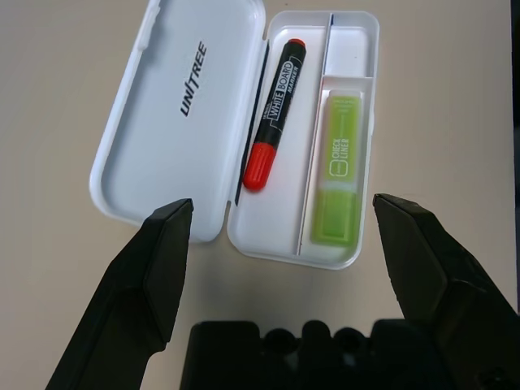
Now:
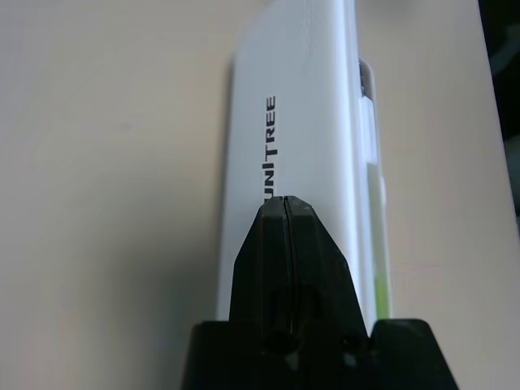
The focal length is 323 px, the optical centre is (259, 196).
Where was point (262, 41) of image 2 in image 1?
out of view
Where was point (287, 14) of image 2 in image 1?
out of view
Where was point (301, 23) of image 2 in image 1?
out of view
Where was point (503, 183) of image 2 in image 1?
[506, 126]
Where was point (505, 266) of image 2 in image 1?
[494, 200]
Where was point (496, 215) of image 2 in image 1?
[493, 154]
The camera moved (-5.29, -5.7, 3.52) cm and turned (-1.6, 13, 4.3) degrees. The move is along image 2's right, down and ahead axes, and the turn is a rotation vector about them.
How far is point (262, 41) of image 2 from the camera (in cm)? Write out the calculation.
In image 1: out of view, so can't triangulate
Depth by eye ≈ 16.8 cm
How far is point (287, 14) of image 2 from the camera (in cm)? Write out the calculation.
In image 1: out of view, so can't triangulate
Depth by eye ≈ 15.3 cm
